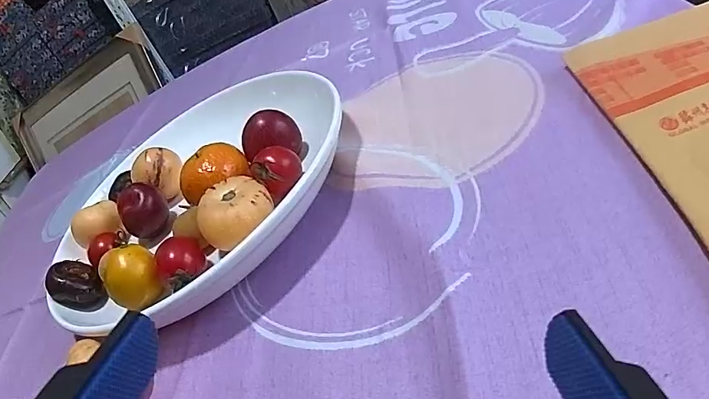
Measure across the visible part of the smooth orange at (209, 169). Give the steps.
True size: about 4.7 cm
Edges: (179, 187), (241, 151)
Size in pixels = sqrt((241 - 179)^2 + (187 - 151)^2) = 72 px
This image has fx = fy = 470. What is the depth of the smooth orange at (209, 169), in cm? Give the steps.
Distance from the camera = focal length * true size / size in pixels = 470 * 4.7 / 72 = 30.7 cm
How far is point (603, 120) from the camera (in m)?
0.23
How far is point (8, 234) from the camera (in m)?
0.58
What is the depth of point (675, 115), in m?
0.20
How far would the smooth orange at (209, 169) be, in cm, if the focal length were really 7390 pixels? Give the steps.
Distance from the camera = focal length * true size / size in pixels = 7390 * 4.7 / 72 = 482.4 cm
